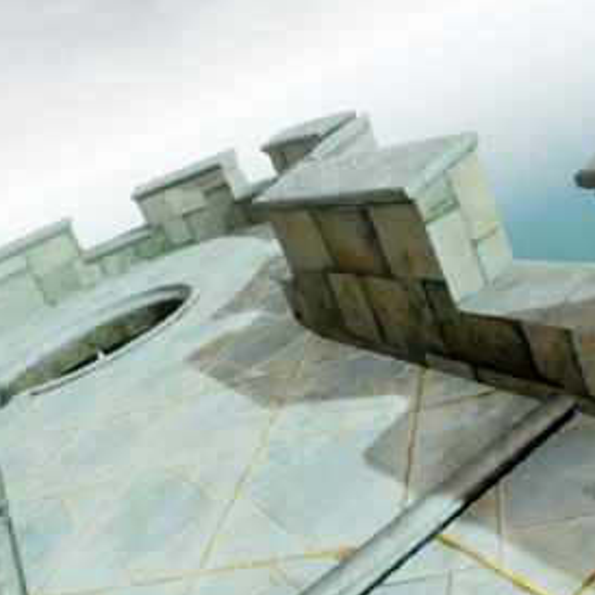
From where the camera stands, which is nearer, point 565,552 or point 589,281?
point 565,552

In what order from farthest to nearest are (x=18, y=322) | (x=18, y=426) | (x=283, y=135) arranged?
(x=18, y=322) → (x=283, y=135) → (x=18, y=426)

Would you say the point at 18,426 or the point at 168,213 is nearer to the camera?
the point at 18,426

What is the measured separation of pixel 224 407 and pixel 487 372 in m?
2.47

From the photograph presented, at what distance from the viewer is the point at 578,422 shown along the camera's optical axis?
3.91 metres

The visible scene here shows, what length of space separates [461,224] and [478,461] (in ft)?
4.96

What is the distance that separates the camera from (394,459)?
14.2ft

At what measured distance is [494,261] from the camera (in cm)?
461

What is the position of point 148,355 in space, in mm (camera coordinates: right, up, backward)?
(-1804, -681, -8504)

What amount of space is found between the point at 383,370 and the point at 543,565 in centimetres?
251

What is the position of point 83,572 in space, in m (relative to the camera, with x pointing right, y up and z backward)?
(-1.38, -1.76, -4.61)

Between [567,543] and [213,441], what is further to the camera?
[213,441]

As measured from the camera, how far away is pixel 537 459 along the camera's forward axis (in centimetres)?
377

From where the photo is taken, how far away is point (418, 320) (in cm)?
500

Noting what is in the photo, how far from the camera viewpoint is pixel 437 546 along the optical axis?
349 centimetres

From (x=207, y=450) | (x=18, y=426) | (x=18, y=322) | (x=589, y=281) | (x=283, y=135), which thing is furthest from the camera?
(x=18, y=322)

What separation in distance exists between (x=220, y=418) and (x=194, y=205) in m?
8.79

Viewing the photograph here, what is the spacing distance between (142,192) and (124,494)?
31.8ft

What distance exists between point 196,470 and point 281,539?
1375 mm

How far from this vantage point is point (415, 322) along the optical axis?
5039 mm

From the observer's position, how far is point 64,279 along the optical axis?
14391mm

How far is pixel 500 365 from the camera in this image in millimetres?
4413

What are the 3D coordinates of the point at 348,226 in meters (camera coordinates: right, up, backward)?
(0.38, 0.54, -5.17)
